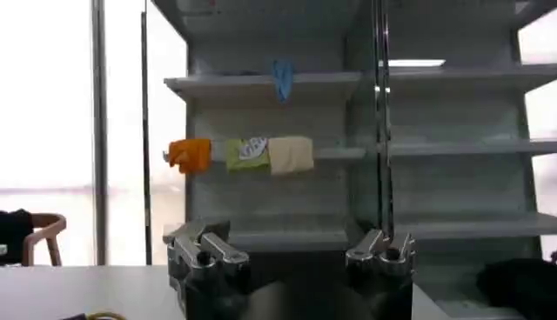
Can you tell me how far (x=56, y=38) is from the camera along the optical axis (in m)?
1.95

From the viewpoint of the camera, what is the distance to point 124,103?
190.8 cm

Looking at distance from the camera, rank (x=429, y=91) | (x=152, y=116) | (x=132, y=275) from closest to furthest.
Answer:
(x=132, y=275) → (x=152, y=116) → (x=429, y=91)

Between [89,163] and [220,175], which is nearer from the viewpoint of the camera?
[220,175]

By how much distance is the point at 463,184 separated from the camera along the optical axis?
1583mm

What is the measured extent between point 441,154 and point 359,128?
379mm

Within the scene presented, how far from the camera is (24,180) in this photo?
195.8 cm

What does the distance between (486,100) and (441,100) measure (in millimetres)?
245

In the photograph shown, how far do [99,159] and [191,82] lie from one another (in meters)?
1.05

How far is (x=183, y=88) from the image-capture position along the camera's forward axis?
1348 mm

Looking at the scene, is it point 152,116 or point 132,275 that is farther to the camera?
point 152,116

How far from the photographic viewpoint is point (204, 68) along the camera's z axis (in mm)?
1685

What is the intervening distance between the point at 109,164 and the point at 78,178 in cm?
24.7

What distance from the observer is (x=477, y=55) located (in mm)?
1580

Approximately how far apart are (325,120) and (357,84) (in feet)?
1.10

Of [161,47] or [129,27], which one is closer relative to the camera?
[161,47]

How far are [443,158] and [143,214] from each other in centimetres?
186.4

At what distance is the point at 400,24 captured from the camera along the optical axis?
151.6 cm

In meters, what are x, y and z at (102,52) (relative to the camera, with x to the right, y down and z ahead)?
(-1.204, -0.757, 1.915)

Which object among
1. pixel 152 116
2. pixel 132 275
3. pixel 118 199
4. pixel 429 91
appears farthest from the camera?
pixel 118 199

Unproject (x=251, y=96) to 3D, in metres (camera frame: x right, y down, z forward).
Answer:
(-0.154, -0.353, 1.488)

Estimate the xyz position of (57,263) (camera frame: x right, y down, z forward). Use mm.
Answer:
(-1238, 538, 1577)

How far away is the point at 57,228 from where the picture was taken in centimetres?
157.4
